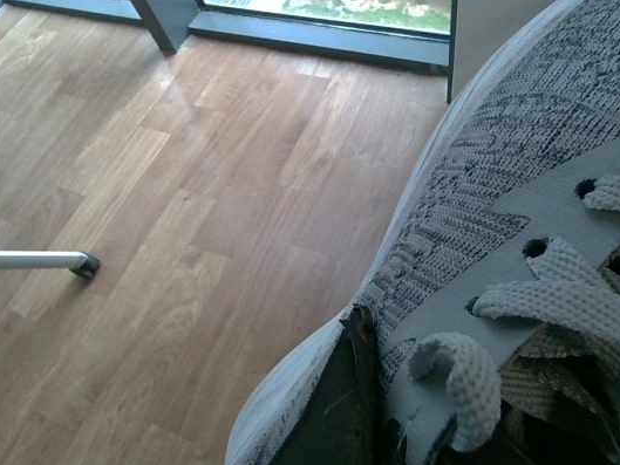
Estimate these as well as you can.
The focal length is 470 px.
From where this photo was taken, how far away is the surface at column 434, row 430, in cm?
about 6.2 centimetres

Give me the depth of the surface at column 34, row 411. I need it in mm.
about 833 millimetres

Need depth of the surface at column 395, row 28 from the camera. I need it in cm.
about 108.6 centimetres

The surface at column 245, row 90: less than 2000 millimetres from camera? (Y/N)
Y

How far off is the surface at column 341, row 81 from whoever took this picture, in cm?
about 109.4 centimetres

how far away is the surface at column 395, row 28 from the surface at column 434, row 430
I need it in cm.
about 116.0 centimetres

